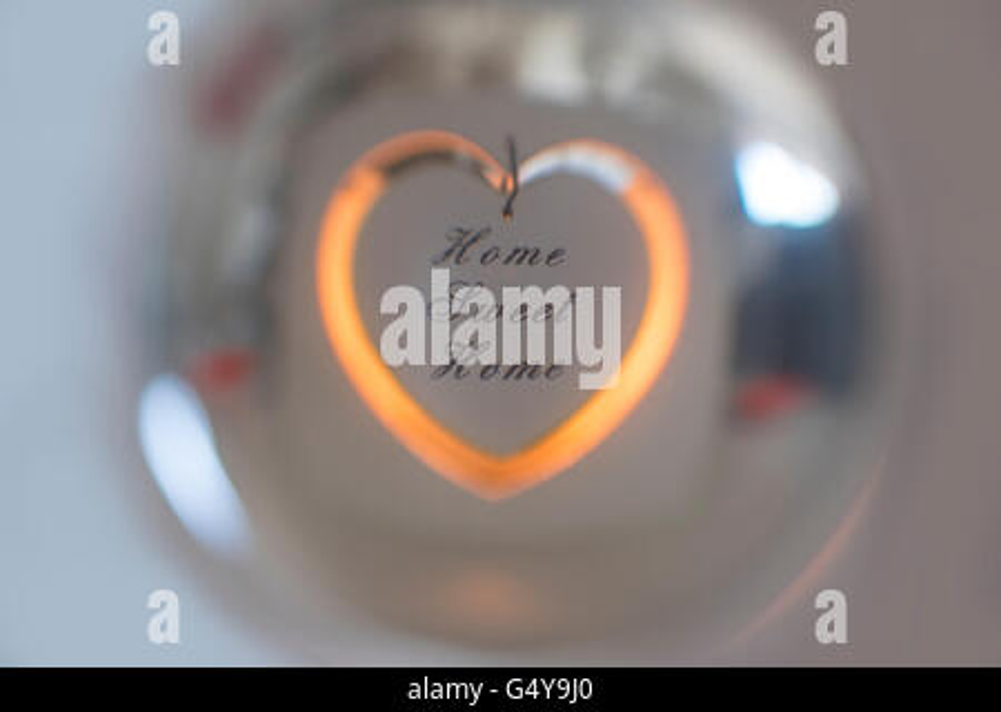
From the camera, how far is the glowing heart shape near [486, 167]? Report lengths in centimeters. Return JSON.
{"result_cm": 32.2}
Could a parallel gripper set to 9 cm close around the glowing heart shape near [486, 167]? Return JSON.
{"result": true}
